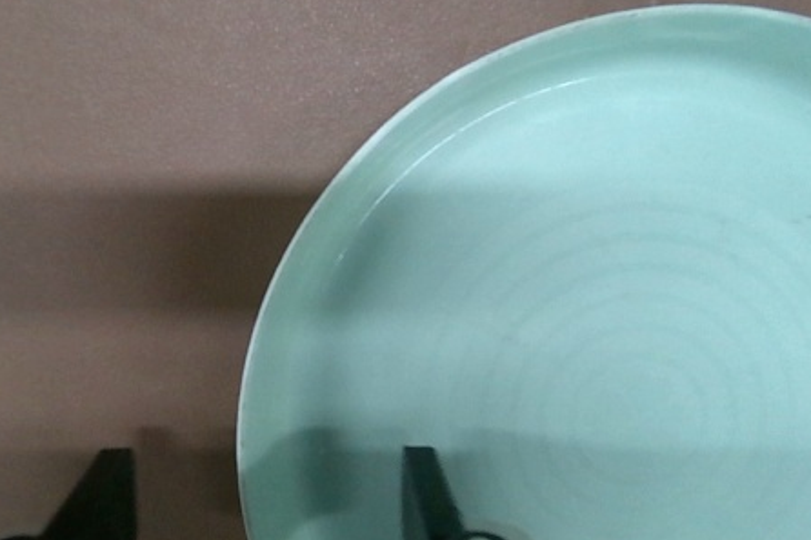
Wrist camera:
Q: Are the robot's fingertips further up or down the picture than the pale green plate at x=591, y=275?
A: Down
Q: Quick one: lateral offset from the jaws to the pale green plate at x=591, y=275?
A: Right: 0.074 metres
